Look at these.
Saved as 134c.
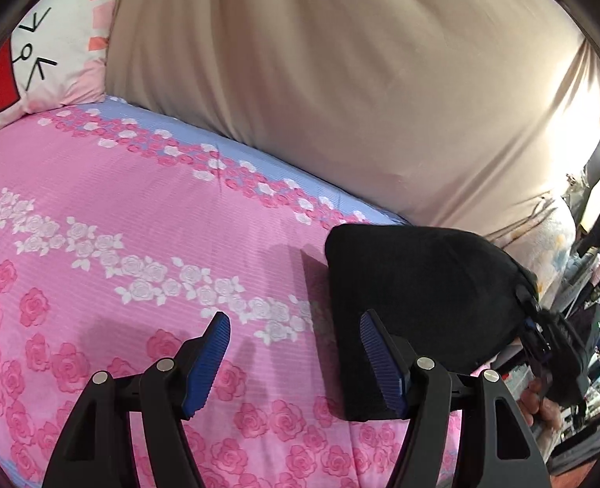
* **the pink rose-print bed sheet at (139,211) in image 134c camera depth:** 24.8 centimeters
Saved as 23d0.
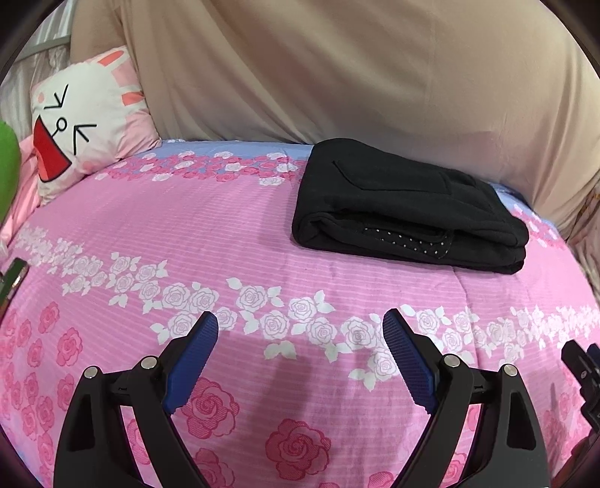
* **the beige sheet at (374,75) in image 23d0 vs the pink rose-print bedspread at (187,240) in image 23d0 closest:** the pink rose-print bedspread
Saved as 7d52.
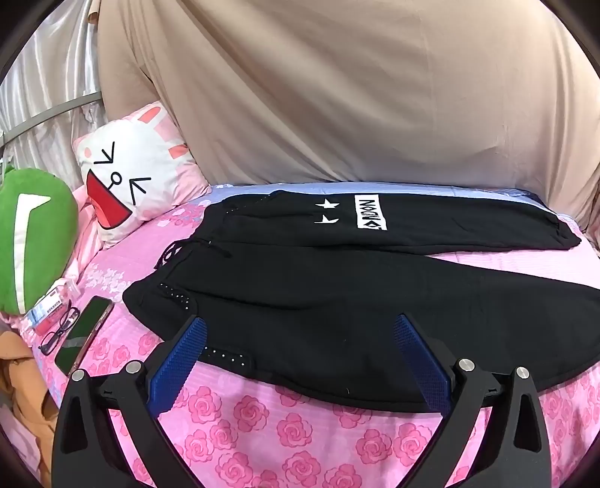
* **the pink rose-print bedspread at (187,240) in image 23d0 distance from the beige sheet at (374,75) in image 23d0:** 37.4 centimeters
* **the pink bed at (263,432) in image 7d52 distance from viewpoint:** 15.1 centimeters
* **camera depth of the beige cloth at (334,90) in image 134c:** 38.6 centimeters
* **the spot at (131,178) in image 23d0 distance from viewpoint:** 33.0 centimeters
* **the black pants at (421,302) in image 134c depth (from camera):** 21.8 centimeters
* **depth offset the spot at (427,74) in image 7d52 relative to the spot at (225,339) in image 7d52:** 6.0 centimeters
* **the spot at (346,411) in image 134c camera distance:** 21.0 centimeters
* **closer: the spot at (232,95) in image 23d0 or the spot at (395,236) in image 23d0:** the spot at (395,236) in image 23d0
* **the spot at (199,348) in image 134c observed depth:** 8.0 centimeters
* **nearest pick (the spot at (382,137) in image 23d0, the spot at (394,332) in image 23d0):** the spot at (394,332) in image 23d0
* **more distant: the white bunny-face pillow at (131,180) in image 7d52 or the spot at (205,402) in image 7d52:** the white bunny-face pillow at (131,180) in image 7d52
